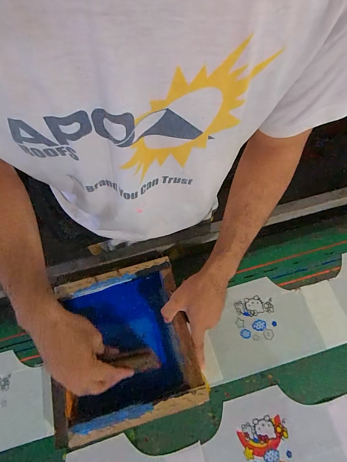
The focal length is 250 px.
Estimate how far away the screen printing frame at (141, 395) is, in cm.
44.8
